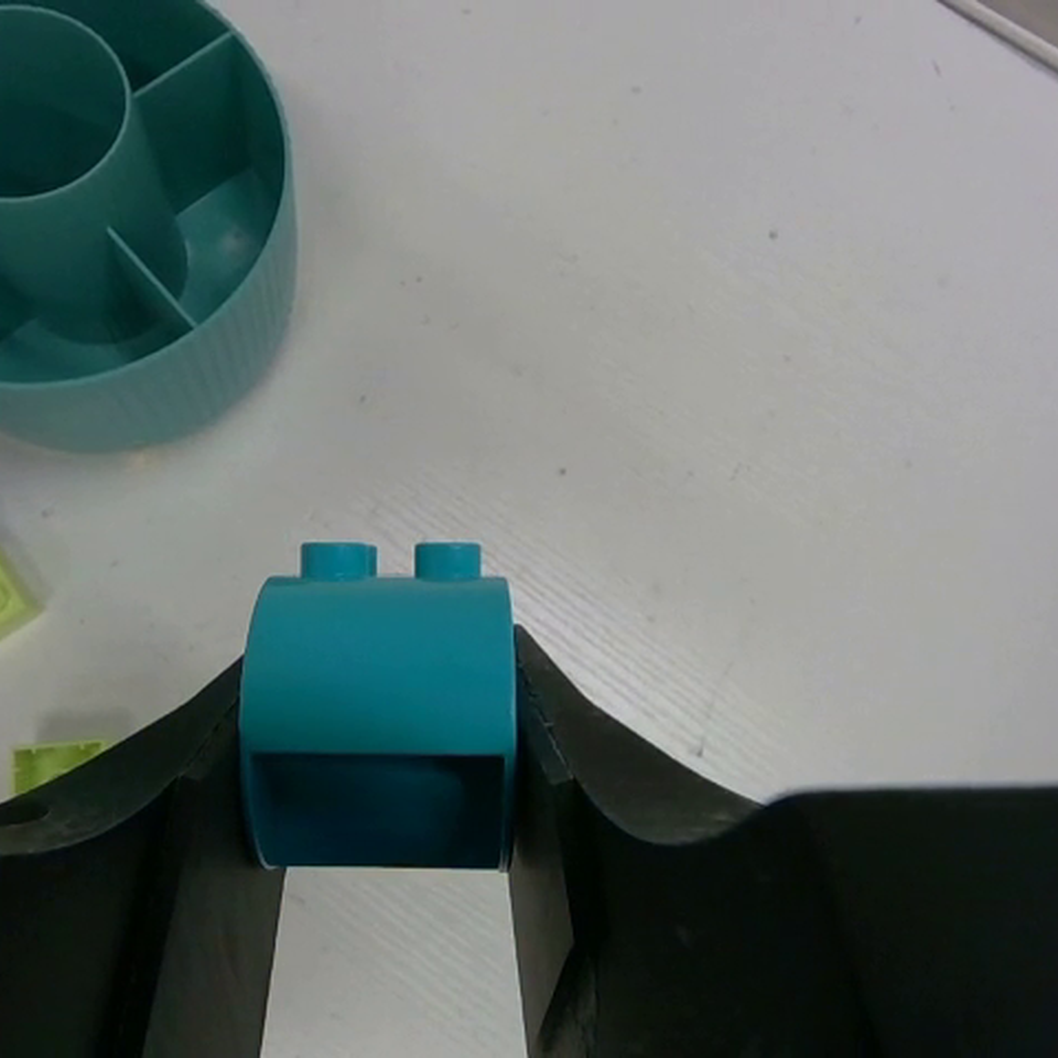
The dark teal arched plastic brick at 378,737 is the destination. Which way should the small round teal plastic dish at 95,303 be pushed: left or right?
=> Right
From where the camera sits, is the dark teal arched plastic brick at 378,737 closer or farther than the small round teal plastic dish at 95,303?
=> Closer
To get the small round teal plastic dish at 95,303 onto the dark teal arched plastic brick at 378,737, is the required image direction down or up?
=> Down
Would a 20 mm gap between the fingers be too small for the dark teal arched plastic brick at 378,737? (yes/no)
=> Yes
